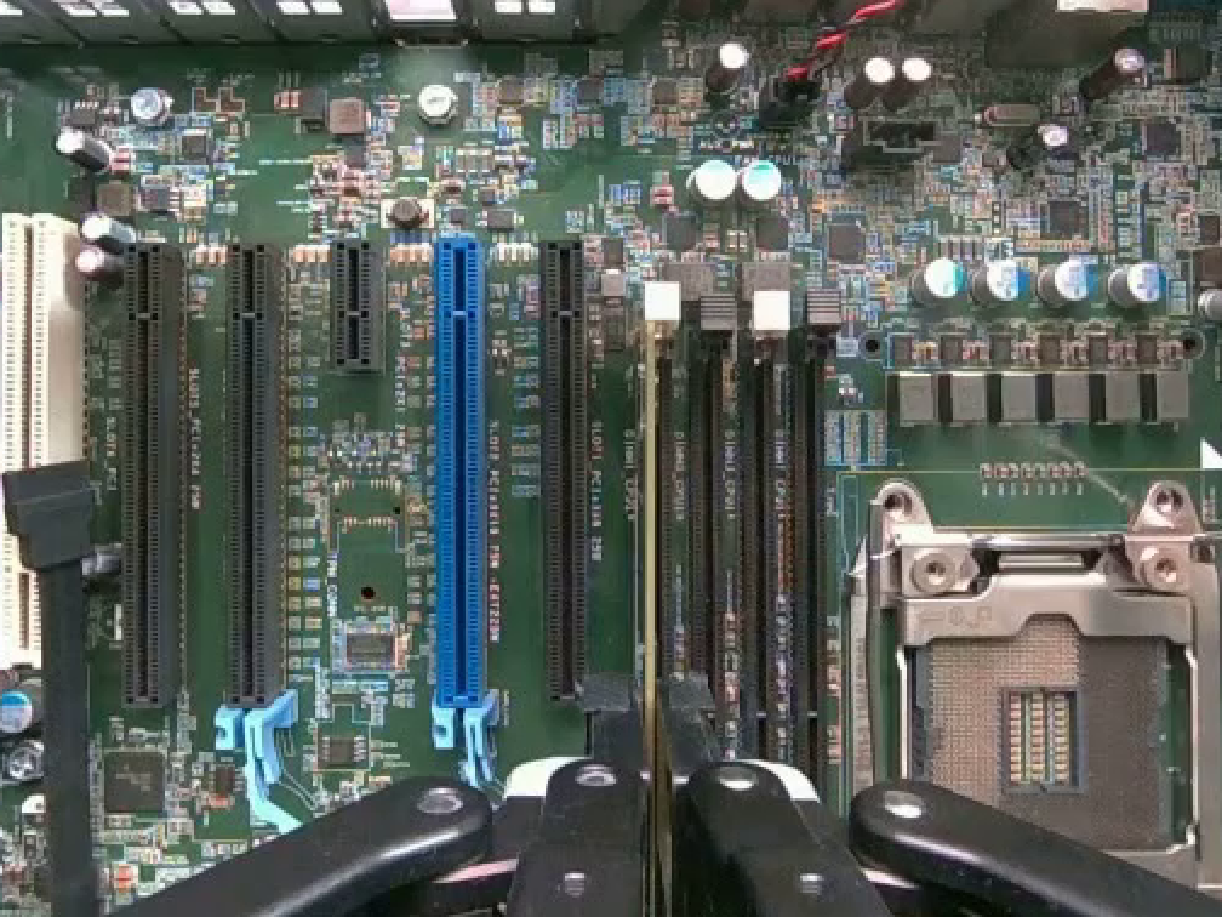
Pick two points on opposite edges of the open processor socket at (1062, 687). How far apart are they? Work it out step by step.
Physical size ≈ 6.7 cm
Endpoints: (895, 687), (1220, 687)
Size in pixels = 1220 − 895 = 325 px
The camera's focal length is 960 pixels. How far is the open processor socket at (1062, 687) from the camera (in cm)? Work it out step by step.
Depth = focal length × physical size ÷ size in pixels = 960 × 6.7 ÷ 325 = 19.8 cm
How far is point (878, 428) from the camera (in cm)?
19.5
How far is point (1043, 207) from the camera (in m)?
0.197
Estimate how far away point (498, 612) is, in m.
0.193
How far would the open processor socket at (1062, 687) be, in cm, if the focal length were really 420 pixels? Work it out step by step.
Depth = focal length × physical size ÷ size in pixels = 420 × 6.7 ÷ 325 = 8.7 cm
